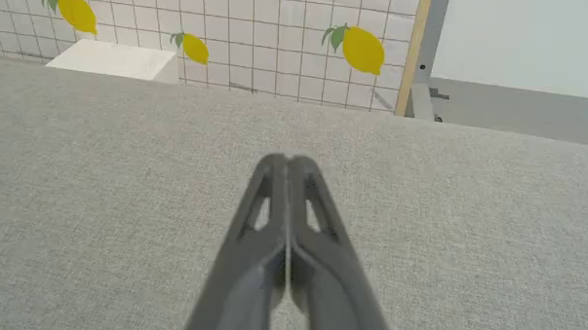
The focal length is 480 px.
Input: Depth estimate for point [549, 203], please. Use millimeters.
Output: 351 millimeters
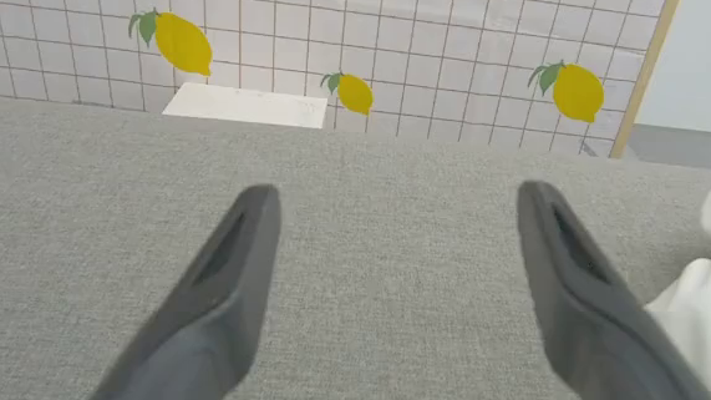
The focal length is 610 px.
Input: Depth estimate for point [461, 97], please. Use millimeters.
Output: 915 millimeters
